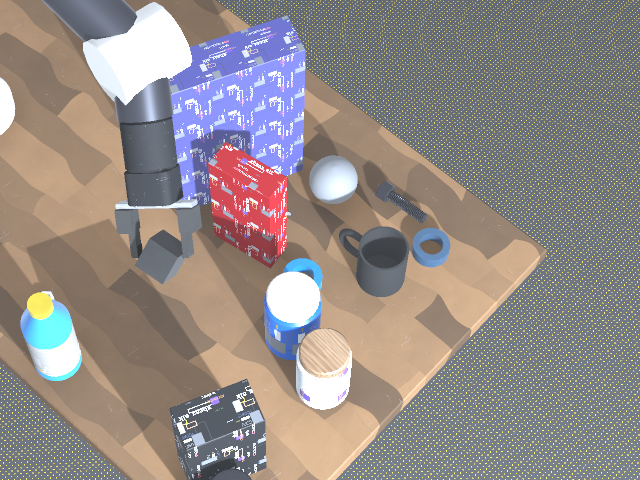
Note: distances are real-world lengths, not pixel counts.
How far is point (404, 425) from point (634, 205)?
0.71 meters

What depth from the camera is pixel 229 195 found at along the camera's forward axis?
1.81 meters

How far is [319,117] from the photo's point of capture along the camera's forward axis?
6.662 ft

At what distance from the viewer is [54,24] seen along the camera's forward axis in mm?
2100

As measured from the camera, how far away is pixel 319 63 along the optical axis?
124.62 inches

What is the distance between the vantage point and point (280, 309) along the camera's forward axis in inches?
68.52

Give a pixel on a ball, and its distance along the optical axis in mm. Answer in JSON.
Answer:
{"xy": [333, 179], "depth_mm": 1907}

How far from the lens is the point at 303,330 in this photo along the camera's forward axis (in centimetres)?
176.6

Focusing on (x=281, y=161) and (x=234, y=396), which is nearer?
(x=234, y=396)

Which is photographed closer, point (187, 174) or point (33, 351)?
point (33, 351)

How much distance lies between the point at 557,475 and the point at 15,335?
4.112 ft

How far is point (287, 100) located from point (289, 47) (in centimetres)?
9.7

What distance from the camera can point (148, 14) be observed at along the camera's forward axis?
1516 mm

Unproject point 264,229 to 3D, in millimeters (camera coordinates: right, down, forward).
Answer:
(-72, -14, 1824)

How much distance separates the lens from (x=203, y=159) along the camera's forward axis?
1.85 m

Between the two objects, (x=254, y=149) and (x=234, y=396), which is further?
(x=254, y=149)

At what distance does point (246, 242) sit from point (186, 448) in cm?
36.8

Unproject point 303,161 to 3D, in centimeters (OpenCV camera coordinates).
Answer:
(-2.3, -11.1, 199.4)

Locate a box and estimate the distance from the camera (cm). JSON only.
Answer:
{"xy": [220, 432], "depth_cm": 162.1}
